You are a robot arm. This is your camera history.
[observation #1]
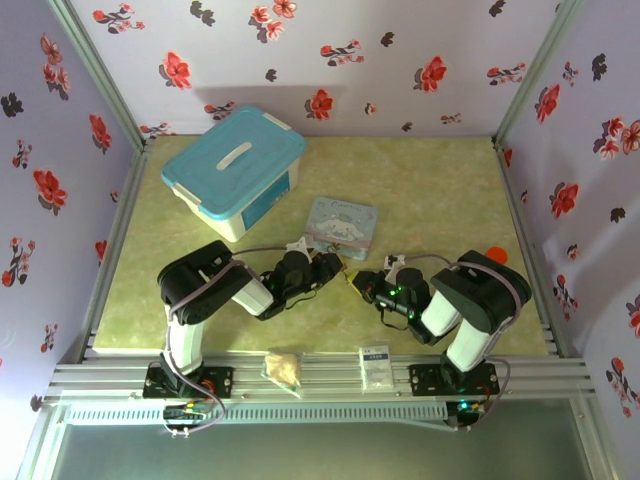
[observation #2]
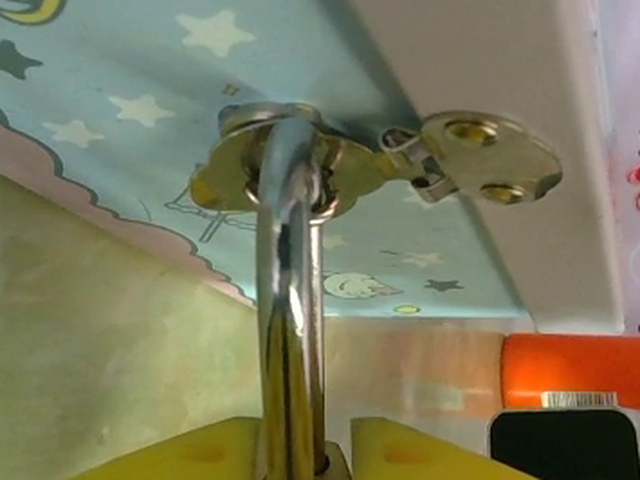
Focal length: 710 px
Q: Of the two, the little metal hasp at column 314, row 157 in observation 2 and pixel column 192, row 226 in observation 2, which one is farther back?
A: pixel column 192, row 226 in observation 2
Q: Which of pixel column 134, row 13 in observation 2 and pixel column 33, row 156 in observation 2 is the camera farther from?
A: pixel column 33, row 156 in observation 2
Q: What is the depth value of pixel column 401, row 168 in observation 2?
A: approximately 8 centimetres
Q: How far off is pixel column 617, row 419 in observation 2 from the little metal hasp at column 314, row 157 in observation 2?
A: approximately 14 centimetres
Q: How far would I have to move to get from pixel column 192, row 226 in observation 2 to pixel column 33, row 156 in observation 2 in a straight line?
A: approximately 3 centimetres
